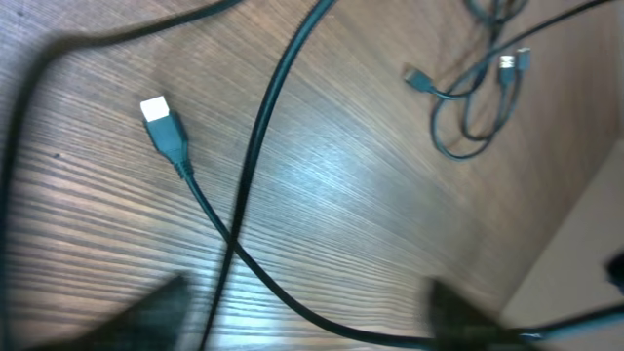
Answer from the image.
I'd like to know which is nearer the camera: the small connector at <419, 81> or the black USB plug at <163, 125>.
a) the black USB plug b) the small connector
a
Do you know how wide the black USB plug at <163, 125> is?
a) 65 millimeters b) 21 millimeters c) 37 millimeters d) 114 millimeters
b
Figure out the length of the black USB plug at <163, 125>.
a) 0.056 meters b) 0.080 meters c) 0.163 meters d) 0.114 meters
a
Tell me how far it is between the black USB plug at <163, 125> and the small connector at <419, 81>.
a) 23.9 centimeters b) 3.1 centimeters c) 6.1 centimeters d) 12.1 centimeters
a
